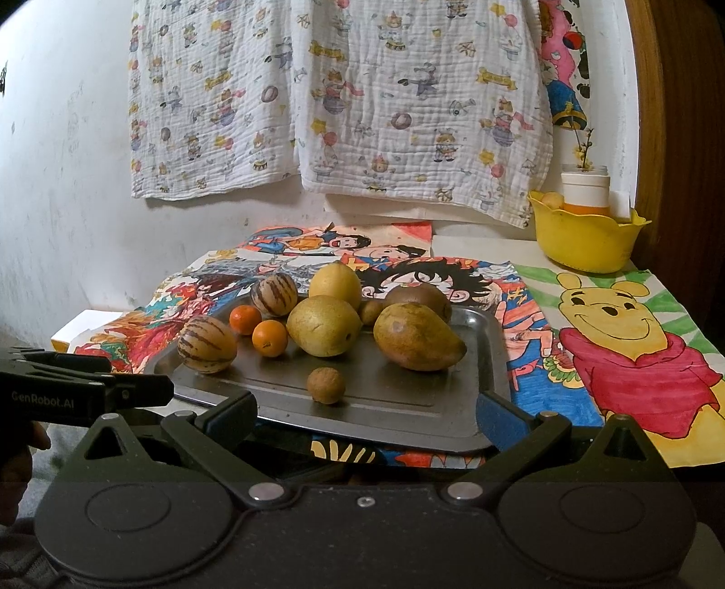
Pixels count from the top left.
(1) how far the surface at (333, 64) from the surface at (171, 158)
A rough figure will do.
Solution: About 0.46 metres, straight-line.
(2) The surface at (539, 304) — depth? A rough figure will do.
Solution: Somewhere near 0.36 metres.
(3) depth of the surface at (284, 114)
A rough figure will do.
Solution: Close to 0.57 metres.
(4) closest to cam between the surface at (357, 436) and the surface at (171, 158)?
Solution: The surface at (357, 436) is closer to the camera.
